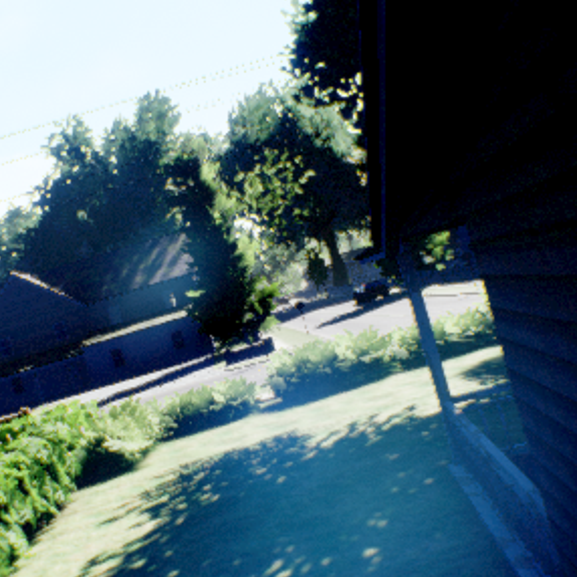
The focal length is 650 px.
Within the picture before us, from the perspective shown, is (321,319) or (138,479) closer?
(138,479)

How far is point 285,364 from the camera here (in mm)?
20025

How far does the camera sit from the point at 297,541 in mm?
8901

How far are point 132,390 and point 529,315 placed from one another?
36789 millimetres

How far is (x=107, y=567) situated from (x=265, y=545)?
270 centimetres

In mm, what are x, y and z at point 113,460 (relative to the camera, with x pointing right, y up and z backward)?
(-4683, -4661, -16611)

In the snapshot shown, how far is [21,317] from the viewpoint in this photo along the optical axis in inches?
2141

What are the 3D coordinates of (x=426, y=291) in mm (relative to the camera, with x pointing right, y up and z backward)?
(10159, -443, -49993)

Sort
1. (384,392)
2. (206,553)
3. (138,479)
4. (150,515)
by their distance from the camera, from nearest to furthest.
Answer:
1. (206,553)
2. (150,515)
3. (138,479)
4. (384,392)

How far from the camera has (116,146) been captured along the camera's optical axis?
71375 millimetres

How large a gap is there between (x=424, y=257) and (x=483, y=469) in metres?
51.6

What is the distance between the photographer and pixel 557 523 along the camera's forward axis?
4.78 metres

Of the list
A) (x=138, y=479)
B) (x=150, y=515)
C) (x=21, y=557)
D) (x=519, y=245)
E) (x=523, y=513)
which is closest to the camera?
(x=519, y=245)

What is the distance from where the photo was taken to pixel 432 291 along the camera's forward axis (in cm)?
4820

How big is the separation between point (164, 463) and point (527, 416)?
505 inches

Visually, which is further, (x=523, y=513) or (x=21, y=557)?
(x=21, y=557)

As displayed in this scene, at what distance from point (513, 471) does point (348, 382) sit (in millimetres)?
14074

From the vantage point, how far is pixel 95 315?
55133 millimetres

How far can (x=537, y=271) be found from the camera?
3706mm

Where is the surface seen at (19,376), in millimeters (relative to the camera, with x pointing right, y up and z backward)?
(-23726, -7827, -54160)

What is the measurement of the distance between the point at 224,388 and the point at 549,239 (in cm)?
1734

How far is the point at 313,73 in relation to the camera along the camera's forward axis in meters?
22.9

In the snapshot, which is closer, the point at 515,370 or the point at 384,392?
the point at 515,370
